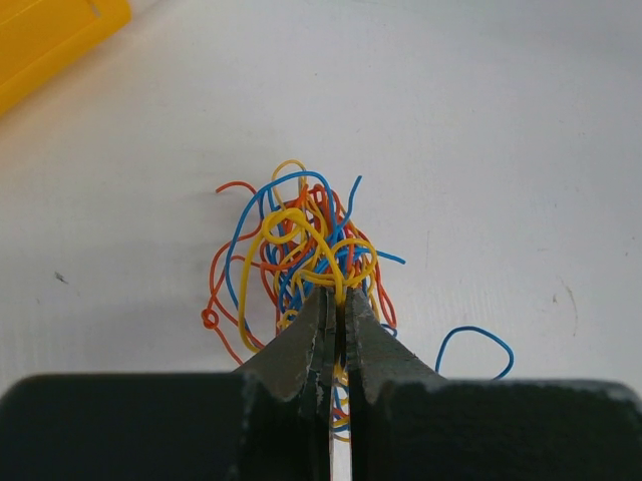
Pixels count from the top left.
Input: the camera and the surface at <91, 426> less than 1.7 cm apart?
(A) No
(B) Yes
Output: A
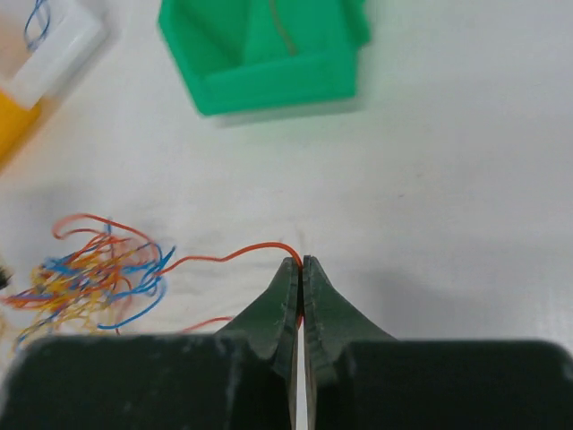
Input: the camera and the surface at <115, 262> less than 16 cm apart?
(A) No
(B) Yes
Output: A
